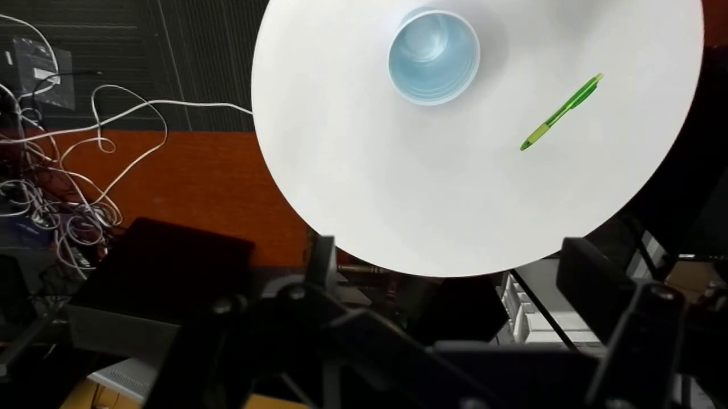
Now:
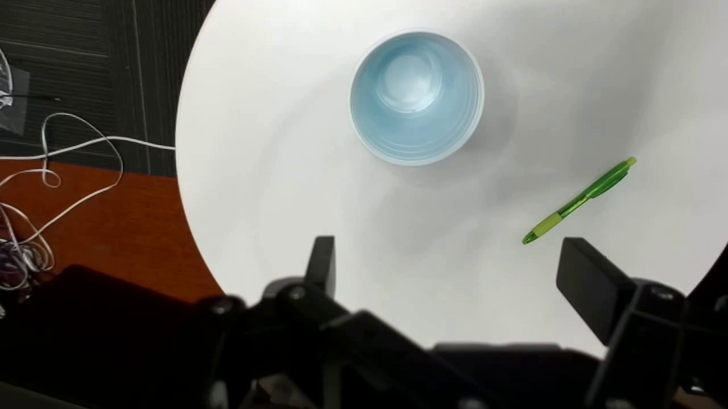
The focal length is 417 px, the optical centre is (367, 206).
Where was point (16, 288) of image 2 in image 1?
[95, 243]
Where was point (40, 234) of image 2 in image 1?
[105, 195]
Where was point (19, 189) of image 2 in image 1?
[80, 157]
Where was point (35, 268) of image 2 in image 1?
[107, 224]
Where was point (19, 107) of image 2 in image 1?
[67, 84]
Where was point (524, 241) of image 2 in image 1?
[521, 148]
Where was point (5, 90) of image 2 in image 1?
[52, 70]
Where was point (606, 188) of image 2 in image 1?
[581, 100]
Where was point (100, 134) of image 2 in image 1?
[142, 100]
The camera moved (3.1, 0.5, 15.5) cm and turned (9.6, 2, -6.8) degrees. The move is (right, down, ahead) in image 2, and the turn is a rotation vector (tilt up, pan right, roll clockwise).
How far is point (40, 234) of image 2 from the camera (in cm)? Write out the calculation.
Match in image 1: (105, 195)
Lens distortion: small
Corrected for the turn = (105, 195) rotated by (-9.6, -2, 6.8) degrees = (82, 233)
Parallax in x = 82 − 40 = 42 px
Pixels from centre = 82 − 367 = -285 px
Depth = (focal length × move right − pixels from centre × move ahead) ÷ parallax = (417 × 3.1 − (-285) × 15.5) ÷ 42 = (1292.7 − (-4417.5)) ÷ 42 = 5710.2 ÷ 42 = 136.0 cm
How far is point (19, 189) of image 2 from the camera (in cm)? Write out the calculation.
Match in image 1: (80, 157)
Lens distortion: small
Corrected for the turn = (80, 157) rotated by (-9.6, -2, 6.8) degrees = (66, 192)
Parallax in x = 66 − 19 = 47 px
Pixels from centre = 66 − 367 = -301 px
Depth = (focal length × move right − pixels from centre × move ahead) ÷ parallax = (417 × 3.1 − (-301) × 15.5) ÷ 47 = (1292.7 − (-4665.5)) ÷ 47 = 5958.2 ÷ 47 = 126.8 cm
